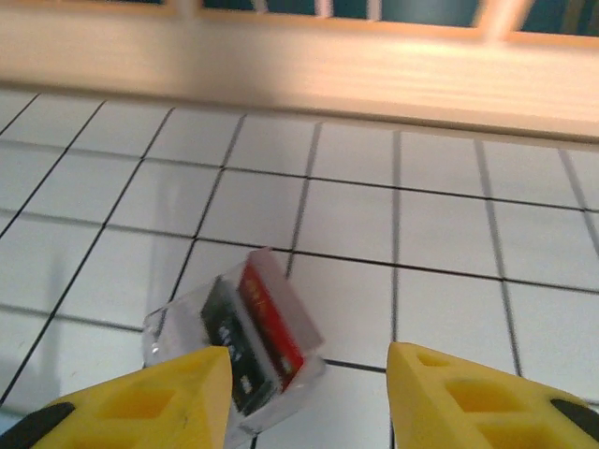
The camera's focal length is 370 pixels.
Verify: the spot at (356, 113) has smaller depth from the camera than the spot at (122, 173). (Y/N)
N
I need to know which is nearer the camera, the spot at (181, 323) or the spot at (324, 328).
spot at (181, 323)
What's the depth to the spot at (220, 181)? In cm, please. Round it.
42
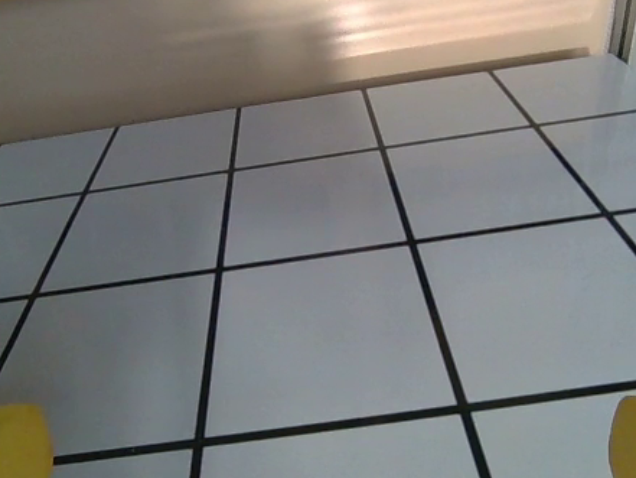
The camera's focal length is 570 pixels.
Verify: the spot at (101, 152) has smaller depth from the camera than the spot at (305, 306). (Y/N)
N
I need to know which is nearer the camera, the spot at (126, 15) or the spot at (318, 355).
spot at (318, 355)
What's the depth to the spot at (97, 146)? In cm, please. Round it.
43
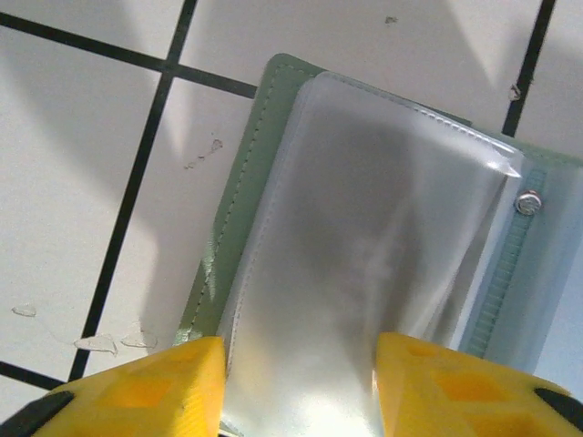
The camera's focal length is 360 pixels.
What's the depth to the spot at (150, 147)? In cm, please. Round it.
11
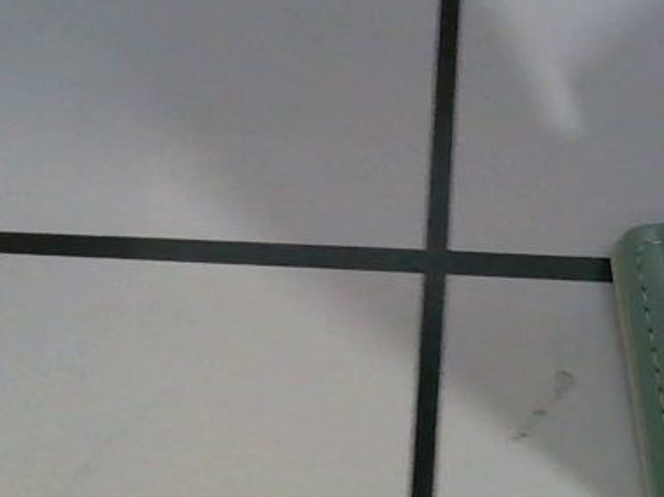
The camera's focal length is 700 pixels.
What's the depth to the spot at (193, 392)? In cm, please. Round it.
11
